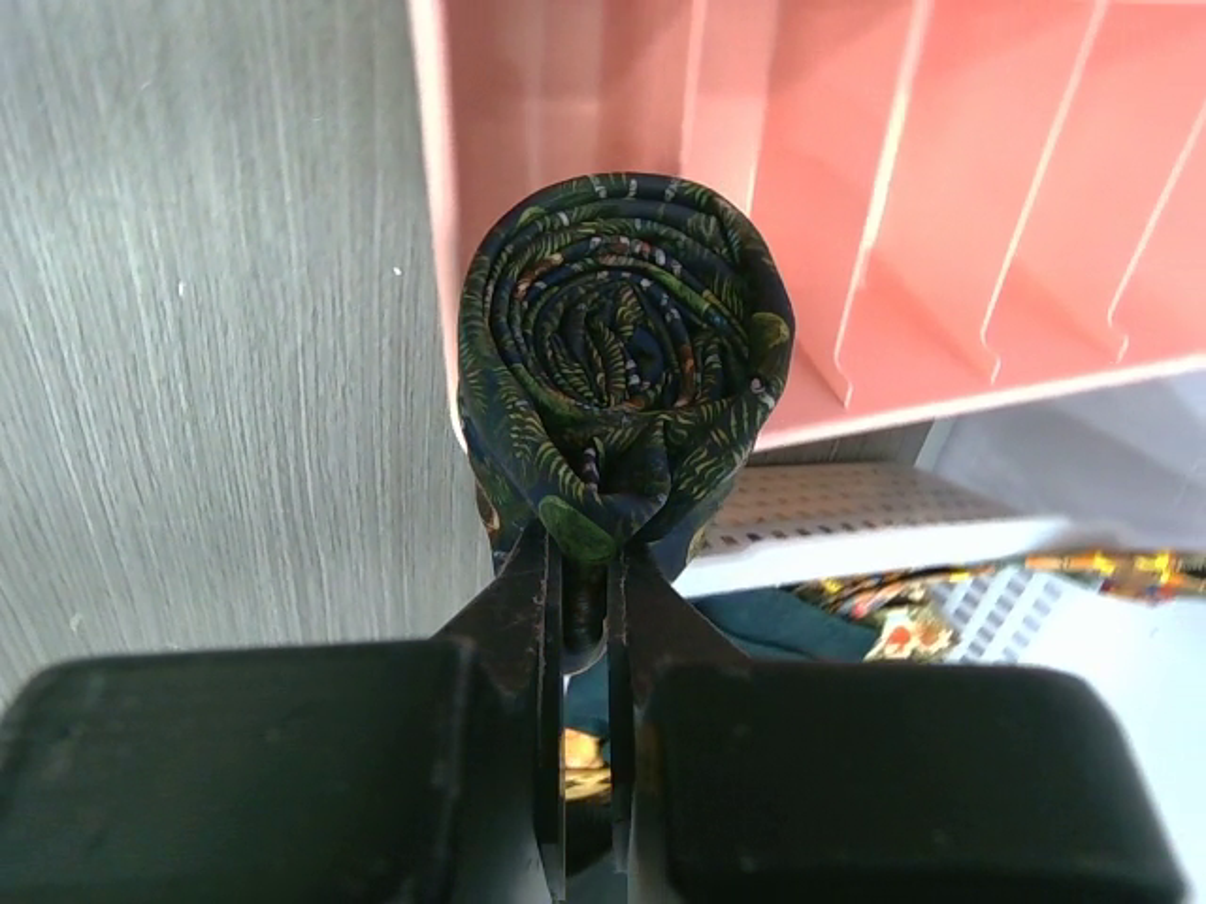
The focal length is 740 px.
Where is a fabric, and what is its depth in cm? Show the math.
Pixel: (626, 328)
Edge pixels: (460, 364), (783, 382)
Span in the image = √((783 − 460)² + (382 − 364)²) = 324 px
Physical span ≈ 6.1 cm
Distance from the camera = focal length × physical span ÷ span in the image = 740 × 6.1 ÷ 324 = 13.9 cm
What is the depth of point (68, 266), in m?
0.210
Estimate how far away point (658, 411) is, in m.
0.138
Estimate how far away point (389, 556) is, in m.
0.310
